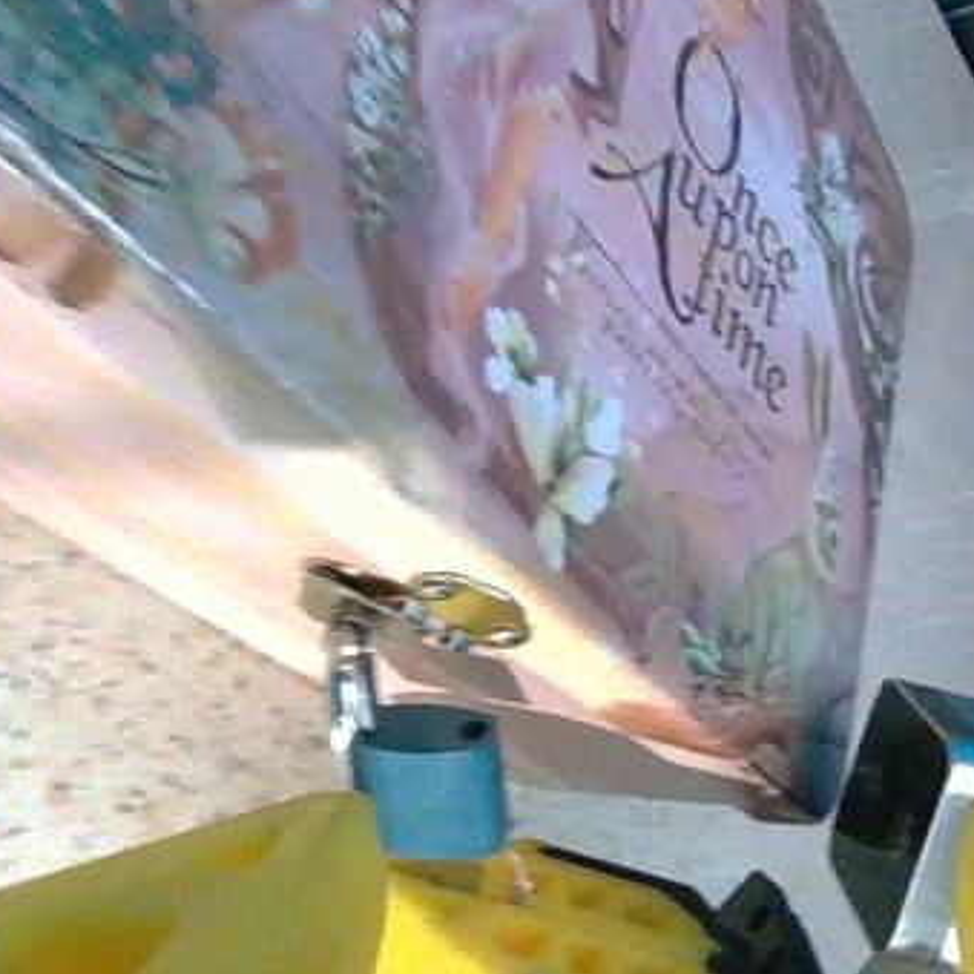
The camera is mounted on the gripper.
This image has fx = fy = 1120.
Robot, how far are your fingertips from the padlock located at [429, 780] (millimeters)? About 92 millimeters.
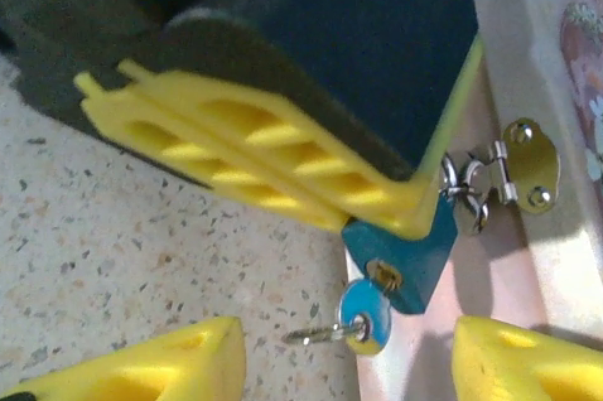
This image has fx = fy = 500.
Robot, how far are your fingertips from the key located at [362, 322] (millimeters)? About 12 millimeters.
